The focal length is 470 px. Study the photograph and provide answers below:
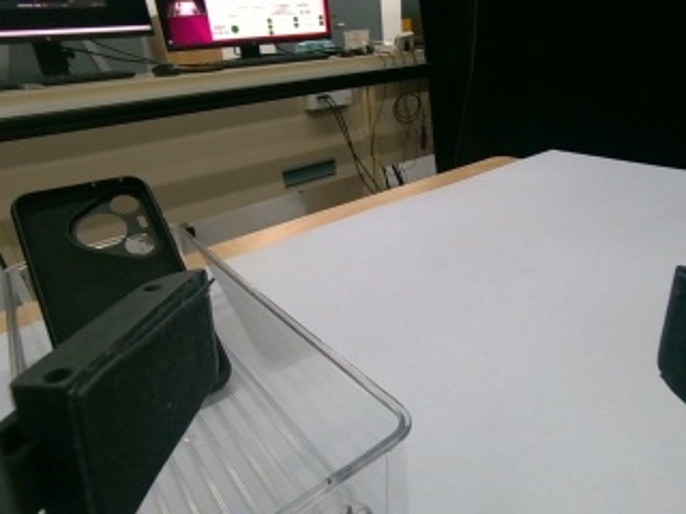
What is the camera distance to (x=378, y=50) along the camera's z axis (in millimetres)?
1851

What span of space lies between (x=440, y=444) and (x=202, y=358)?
16.8 cm

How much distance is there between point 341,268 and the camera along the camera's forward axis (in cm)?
40.9

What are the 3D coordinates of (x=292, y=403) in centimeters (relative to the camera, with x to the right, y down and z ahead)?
(-2.7, 8.0, 25.7)

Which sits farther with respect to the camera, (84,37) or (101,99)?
(84,37)

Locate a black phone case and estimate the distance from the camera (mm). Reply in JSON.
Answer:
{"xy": [93, 262], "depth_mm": 299}

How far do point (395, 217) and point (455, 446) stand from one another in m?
0.323

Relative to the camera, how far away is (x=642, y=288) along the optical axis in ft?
1.049

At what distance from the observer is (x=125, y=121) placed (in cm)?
103.8

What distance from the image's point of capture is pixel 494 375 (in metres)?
0.259

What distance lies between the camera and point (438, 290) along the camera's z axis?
0.355m

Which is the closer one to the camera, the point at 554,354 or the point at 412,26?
the point at 554,354

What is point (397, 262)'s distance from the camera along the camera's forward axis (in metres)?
0.408

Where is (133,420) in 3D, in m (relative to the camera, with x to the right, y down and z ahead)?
(-0.029, 0.023, 0.068)

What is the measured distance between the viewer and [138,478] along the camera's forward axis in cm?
6.8

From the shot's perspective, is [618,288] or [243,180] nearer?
[618,288]

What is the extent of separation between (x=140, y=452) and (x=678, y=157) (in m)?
1.369

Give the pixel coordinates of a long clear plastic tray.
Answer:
(286, 427)

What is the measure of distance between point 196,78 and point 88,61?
0.784 m
